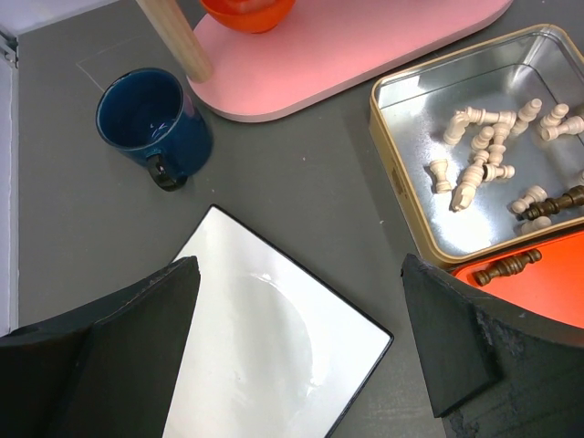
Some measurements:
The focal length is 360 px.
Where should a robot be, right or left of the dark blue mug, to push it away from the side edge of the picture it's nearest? left
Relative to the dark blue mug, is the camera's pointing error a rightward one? yes
